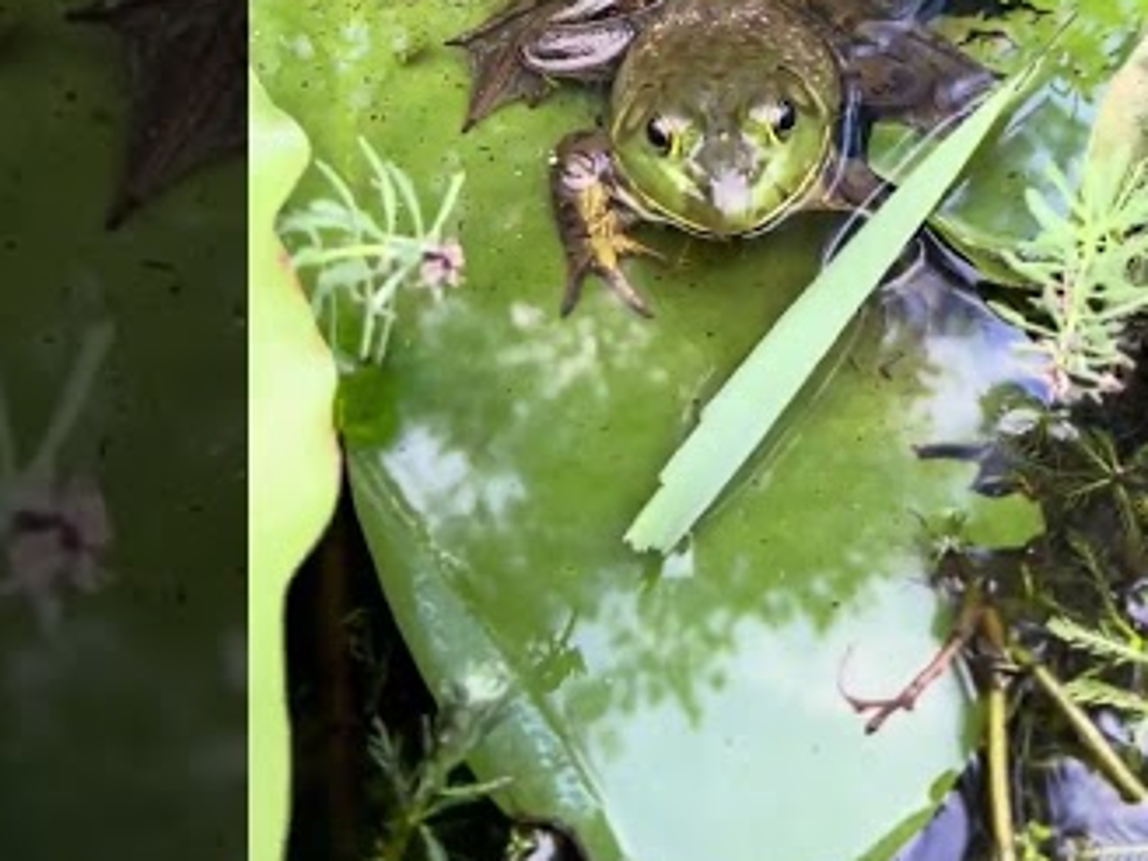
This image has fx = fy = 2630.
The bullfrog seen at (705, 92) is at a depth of 62.5 centimetres.
